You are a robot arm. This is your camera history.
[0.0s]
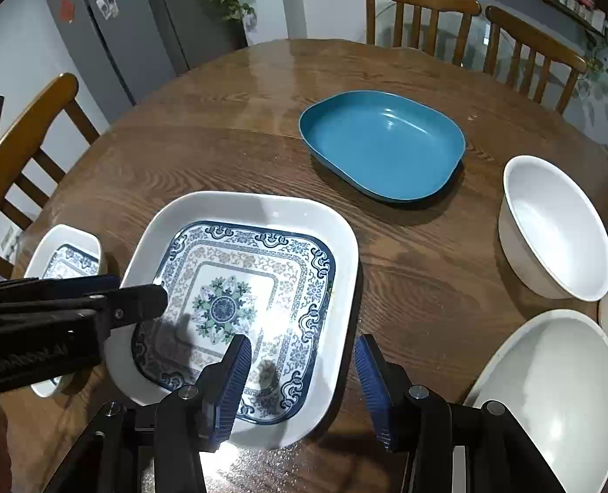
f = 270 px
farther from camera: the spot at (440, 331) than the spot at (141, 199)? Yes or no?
no
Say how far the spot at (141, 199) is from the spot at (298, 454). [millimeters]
approximately 237 mm
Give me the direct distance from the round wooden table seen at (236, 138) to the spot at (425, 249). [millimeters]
approximately 193 mm
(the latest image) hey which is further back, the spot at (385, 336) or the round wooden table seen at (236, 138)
the round wooden table seen at (236, 138)
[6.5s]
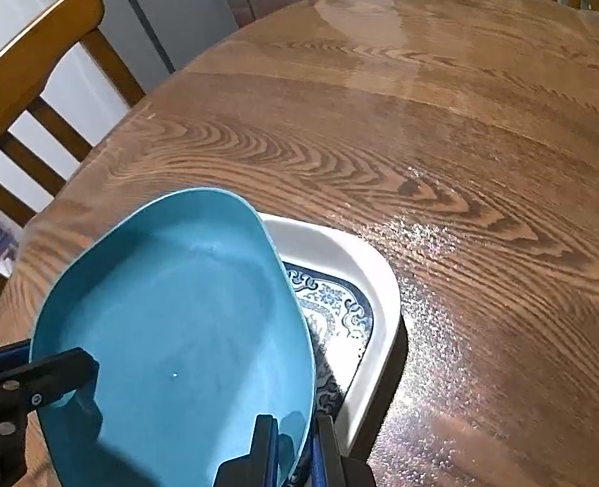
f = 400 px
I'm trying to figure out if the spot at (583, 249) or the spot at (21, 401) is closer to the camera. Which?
the spot at (21, 401)
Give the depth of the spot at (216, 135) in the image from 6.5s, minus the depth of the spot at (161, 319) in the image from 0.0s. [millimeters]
142 mm
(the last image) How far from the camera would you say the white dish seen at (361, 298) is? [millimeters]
approximately 164 mm
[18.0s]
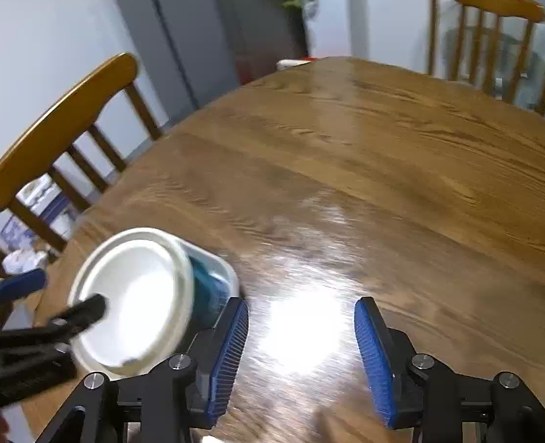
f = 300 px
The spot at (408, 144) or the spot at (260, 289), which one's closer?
the spot at (260, 289)
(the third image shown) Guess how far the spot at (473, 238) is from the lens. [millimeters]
approximately 252 mm
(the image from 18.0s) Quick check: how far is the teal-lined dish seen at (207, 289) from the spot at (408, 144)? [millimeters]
approximately 292 mm
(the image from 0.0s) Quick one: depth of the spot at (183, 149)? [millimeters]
approximately 244 mm
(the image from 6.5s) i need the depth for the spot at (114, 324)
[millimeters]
approximately 158 mm
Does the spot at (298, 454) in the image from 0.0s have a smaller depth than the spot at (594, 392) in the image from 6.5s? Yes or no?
yes
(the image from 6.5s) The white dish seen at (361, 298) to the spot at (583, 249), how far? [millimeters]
approximately 130 mm
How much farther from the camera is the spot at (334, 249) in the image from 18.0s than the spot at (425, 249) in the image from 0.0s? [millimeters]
118 mm
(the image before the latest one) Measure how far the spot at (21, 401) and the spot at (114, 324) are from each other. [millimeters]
approximately 57 mm
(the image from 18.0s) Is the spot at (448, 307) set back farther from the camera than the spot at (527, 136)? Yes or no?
no
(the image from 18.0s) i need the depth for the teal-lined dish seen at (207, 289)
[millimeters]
approximately 248 mm
